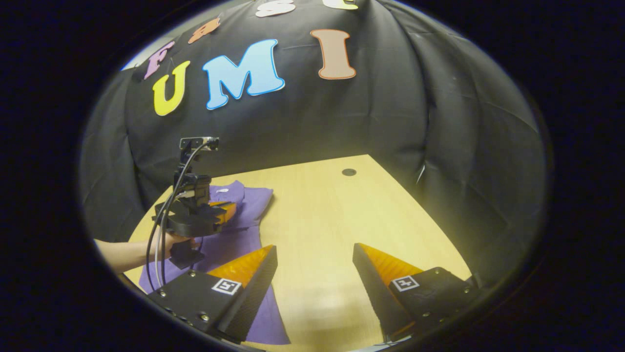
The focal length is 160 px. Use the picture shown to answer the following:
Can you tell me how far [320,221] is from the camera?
1.155 ft

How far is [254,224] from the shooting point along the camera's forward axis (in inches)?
13.82

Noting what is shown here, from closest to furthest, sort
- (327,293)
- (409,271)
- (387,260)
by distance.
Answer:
(409,271) → (387,260) → (327,293)

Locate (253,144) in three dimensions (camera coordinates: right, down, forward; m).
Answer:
(-0.245, -0.161, 0.592)

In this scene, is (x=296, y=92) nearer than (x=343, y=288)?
No

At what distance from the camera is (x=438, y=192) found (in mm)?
486

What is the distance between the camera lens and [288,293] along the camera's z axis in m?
0.194

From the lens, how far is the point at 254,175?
2.031 ft

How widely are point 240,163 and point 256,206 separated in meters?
0.334

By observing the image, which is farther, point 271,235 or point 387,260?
point 271,235

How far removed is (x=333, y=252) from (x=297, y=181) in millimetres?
319

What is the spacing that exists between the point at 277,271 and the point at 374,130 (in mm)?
638

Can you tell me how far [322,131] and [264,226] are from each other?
1.468ft

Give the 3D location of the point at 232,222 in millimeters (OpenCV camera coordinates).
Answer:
(-203, 122, 346)

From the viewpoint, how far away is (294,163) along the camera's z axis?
66.1cm

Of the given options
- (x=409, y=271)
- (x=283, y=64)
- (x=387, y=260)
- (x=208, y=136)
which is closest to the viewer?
(x=409, y=271)

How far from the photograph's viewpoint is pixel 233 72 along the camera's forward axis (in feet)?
1.336

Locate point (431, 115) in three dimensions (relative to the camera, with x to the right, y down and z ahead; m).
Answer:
(0.462, -0.288, 0.436)

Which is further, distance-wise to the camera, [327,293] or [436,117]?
[436,117]

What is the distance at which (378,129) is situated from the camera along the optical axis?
579 millimetres

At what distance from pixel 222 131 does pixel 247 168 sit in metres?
0.218

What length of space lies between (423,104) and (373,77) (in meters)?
0.234

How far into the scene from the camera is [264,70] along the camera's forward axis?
41.7 cm
